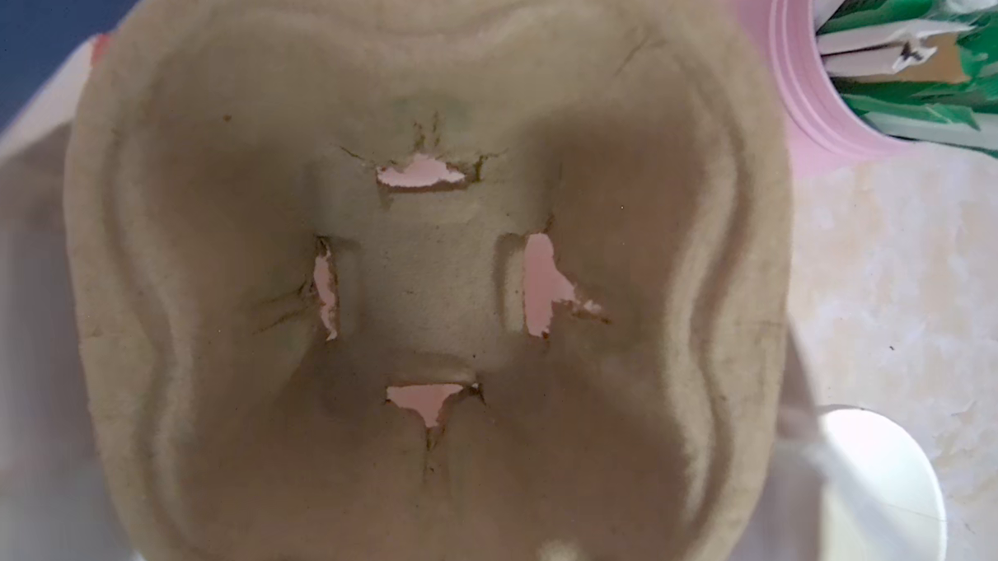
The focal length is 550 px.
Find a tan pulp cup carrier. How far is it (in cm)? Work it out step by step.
Pixel: (527, 51)
Endpoints: (86, 372), (781, 372)
Size in the image = 781 − 86 = 695 px
Real size ≈ 10.6 cm
Distance from the camera = focal length × real size ÷ size in the image = 550 × 10.6 ÷ 695 = 8.4 cm
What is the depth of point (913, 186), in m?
0.43
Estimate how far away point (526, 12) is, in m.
0.08
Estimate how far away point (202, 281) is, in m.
0.09
